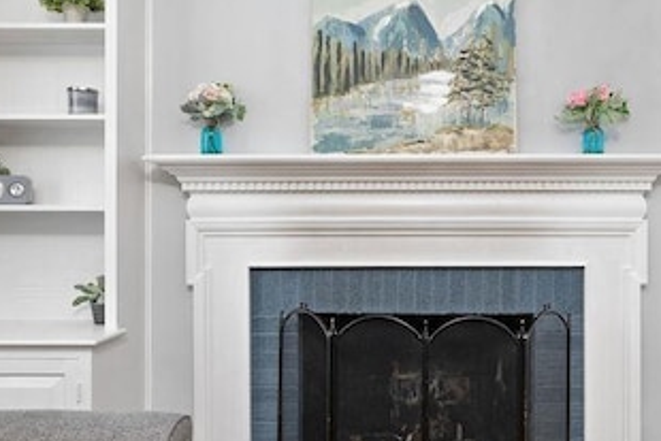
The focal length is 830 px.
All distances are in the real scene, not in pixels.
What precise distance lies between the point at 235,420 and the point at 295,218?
81 centimetres

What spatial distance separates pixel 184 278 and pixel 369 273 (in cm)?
72

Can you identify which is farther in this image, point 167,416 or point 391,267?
point 391,267

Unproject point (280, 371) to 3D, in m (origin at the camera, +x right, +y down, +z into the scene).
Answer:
(-0.18, 0.58, 3.25)

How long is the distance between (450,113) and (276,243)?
2.75 ft

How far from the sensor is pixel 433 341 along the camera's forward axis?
9.32ft

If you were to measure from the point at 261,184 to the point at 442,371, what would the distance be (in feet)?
3.22

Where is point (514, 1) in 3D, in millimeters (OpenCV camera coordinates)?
(720, -859, 3163)

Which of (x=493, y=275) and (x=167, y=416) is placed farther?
(x=493, y=275)

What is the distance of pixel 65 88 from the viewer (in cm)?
343

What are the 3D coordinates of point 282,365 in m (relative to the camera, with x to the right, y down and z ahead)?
(-0.17, 0.56, 3.24)

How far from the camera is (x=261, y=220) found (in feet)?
10.6

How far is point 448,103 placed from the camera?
317 cm

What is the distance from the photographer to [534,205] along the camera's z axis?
3.07 m

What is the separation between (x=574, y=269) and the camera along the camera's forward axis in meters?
3.10

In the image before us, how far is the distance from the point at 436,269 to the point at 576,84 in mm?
914

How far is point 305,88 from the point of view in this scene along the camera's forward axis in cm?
330

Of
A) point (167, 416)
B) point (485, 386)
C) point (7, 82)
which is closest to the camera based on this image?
point (167, 416)

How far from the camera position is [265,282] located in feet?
10.8

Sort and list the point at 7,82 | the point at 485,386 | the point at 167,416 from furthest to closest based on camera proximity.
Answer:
the point at 7,82, the point at 485,386, the point at 167,416

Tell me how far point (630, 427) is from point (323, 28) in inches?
76.9

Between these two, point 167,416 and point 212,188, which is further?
point 212,188

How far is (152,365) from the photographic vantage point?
334 cm
